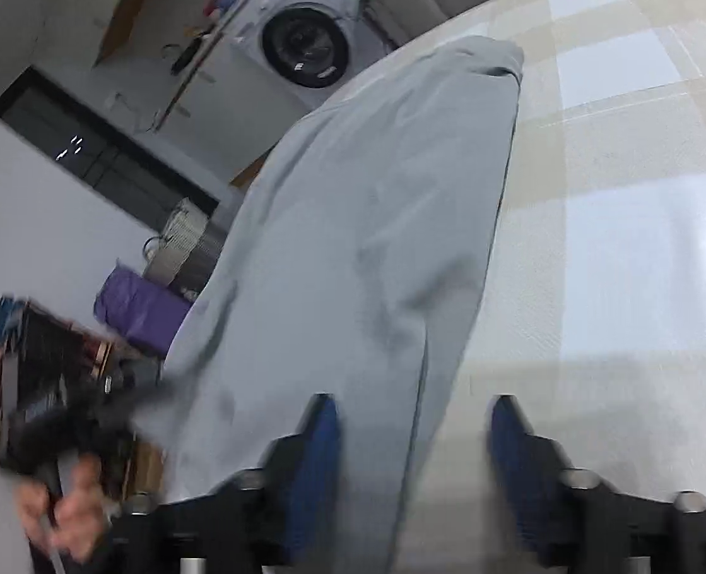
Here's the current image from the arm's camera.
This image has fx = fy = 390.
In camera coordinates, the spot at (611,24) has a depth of 0.19 m.
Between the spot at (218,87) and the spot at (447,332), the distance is 2.75 m.
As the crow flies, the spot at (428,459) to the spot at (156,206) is 3.24 m.
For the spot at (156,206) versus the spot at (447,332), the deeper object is the spot at (156,206).
